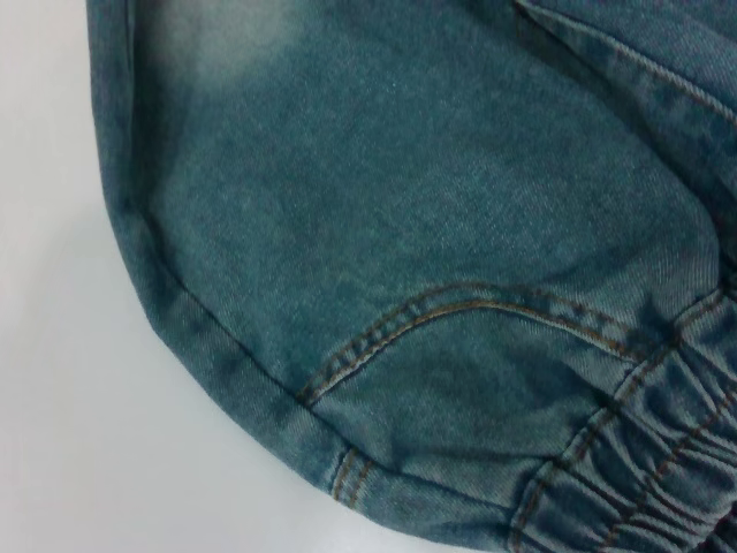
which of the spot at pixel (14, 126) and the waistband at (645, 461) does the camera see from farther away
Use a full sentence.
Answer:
From the camera's viewpoint, the farther of the spot at pixel (14, 126) and the waistband at (645, 461) is the spot at pixel (14, 126).
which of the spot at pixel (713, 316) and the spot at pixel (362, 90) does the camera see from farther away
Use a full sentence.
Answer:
From the camera's viewpoint, the farther of the spot at pixel (713, 316) and the spot at pixel (362, 90) is the spot at pixel (362, 90).
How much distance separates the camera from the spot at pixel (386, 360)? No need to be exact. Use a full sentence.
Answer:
The spot at pixel (386, 360) lies at roughly 29 cm from the camera.
